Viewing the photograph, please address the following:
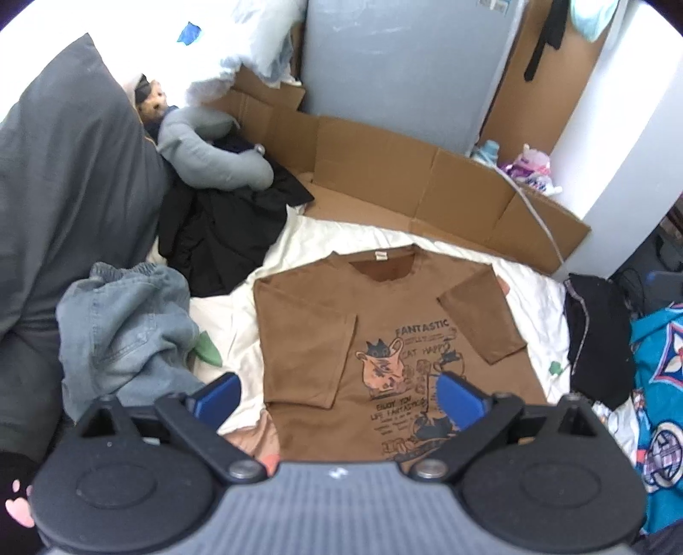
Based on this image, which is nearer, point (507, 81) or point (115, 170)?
point (115, 170)

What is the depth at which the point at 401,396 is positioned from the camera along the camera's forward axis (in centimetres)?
50.7

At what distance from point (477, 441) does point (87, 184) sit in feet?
1.870

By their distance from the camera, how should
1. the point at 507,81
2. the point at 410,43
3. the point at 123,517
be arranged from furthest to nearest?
the point at 507,81 > the point at 410,43 > the point at 123,517

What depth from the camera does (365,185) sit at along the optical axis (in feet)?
2.528

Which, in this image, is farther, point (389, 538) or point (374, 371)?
point (374, 371)

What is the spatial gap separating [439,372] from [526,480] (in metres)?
0.527

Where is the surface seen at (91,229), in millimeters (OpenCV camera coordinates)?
(-415, -115, 404)

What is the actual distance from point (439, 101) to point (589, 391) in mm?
713

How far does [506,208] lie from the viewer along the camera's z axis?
2.174ft

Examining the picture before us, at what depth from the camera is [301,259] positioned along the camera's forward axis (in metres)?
0.628

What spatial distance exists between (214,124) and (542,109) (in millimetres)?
882

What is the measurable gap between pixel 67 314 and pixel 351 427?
0.455m

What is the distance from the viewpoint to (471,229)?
74.9 centimetres

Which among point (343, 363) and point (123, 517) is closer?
point (123, 517)

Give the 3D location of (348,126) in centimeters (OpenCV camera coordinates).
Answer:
(1.8, -39.3, 65.9)

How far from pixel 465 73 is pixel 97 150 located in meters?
0.692

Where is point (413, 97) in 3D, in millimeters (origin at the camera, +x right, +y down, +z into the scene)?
(156, -426, 571)

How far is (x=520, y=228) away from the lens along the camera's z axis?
0.680 metres

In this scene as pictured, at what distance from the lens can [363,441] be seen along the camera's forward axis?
1.502 feet

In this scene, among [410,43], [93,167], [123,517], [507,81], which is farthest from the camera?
[507,81]

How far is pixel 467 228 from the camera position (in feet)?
2.451

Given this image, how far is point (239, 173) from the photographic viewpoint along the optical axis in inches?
22.01
